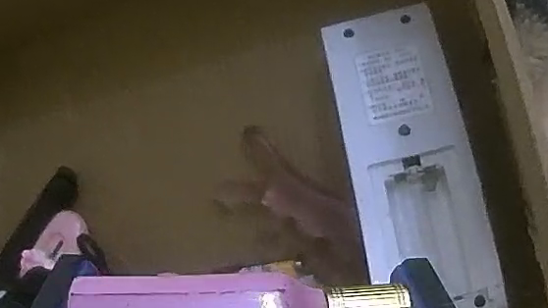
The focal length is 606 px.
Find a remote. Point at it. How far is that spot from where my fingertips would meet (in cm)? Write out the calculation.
Where the fingertips would meet: pixel (252, 282), depth ≈ 12.9 cm
Remote: pixel (402, 163), depth ≈ 20.6 cm
Ahead = object depth − fingertip depth = 20.6 − 12.9 = 7.7 cm
Right of the fingertips ≈ 5.3 cm
Down from the fingertips ≈ -2.0 cm
Total distance = √(ahead² + right² + down²) = √(7.7² + 5.3² + (-2.0)²) = 9.6 cm
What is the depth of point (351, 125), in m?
0.22
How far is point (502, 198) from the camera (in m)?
0.20
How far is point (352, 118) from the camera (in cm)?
21.7
